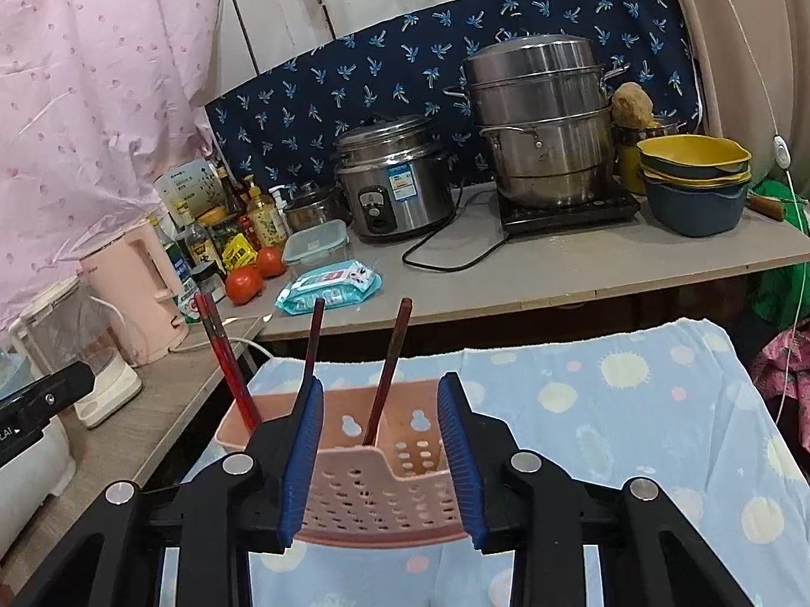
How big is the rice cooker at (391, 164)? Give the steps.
True span ≈ 26.2 cm
Endpoints: (379, 122), (412, 235)
Span in the image = √((412 − 379)² + (235 − 122)²) = 118 px
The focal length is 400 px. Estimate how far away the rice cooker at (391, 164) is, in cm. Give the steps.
Depth = focal length × true span ÷ span in the image = 400 × 26.2 ÷ 118 = 88.8 cm
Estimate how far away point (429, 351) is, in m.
0.65
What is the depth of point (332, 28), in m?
1.04
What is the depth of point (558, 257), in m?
0.64
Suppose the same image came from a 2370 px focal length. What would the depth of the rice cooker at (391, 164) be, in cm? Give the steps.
Depth = focal length × true span ÷ span in the image = 2370 × 26.2 ÷ 118 = 526.2 cm
